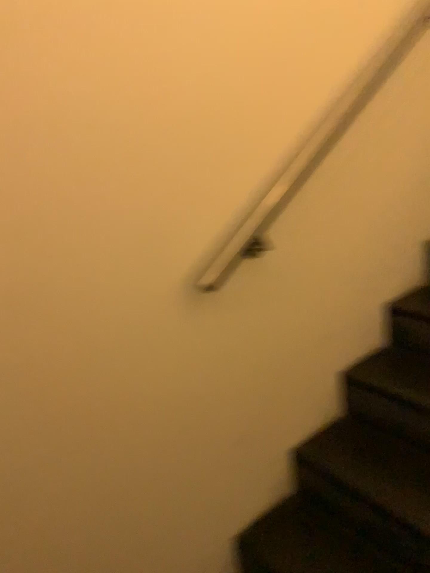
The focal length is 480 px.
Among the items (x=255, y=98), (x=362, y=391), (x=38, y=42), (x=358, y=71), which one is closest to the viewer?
(x=38, y=42)

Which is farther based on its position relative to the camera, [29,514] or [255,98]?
[255,98]

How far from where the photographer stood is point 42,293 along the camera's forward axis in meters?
0.97

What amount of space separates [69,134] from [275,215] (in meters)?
0.53

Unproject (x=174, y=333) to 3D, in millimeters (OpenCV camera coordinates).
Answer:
(-99, 134, 1198)

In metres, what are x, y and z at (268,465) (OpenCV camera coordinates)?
(0.17, 0.59, 1.52)

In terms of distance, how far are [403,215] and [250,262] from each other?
80 centimetres

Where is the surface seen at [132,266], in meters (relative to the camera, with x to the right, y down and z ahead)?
(-0.19, -0.03, 1.09)

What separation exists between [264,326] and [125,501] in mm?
594

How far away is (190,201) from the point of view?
3.79ft

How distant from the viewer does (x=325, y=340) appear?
5.25 ft

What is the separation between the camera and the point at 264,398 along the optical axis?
145 centimetres

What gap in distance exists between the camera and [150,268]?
1117 mm

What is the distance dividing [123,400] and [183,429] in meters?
0.22

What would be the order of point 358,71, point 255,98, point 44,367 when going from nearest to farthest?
point 44,367 < point 255,98 < point 358,71

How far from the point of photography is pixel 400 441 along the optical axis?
1.50m

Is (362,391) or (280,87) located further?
(362,391)

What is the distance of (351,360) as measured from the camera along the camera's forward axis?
5.64ft

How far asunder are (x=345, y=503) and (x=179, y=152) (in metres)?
1.11

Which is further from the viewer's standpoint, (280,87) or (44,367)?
(280,87)

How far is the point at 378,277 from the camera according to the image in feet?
5.73

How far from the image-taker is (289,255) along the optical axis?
55.5 inches

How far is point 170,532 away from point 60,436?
1.60 feet
